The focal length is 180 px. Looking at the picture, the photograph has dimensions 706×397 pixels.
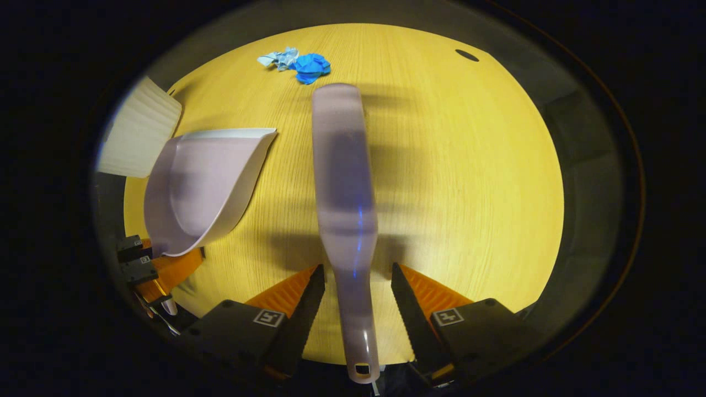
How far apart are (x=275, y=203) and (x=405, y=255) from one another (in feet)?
0.423

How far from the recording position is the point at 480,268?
0.454 ft

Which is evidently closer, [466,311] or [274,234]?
[466,311]

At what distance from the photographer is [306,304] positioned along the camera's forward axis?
0.091 metres

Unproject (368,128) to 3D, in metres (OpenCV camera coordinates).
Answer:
(0.013, -0.079, 0.153)

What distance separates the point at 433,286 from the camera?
0.329 feet

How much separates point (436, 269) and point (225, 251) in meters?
0.220

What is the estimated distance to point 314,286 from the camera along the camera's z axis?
0.370 ft

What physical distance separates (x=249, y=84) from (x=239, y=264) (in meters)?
0.274

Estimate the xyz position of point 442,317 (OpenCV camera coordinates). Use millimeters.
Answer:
(43, 64, 61)

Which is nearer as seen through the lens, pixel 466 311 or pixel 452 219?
pixel 466 311

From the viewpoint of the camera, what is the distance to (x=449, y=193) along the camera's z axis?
0.146m

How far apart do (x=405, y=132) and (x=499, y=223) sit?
0.150m

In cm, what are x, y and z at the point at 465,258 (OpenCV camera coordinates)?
(10.9, 6.2, 14.0)

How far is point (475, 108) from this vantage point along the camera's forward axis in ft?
0.508

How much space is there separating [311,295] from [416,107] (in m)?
0.217

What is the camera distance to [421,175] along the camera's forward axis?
149 millimetres

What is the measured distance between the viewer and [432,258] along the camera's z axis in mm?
142

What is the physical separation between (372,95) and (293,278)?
21.0cm

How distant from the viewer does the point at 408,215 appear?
0.146 m
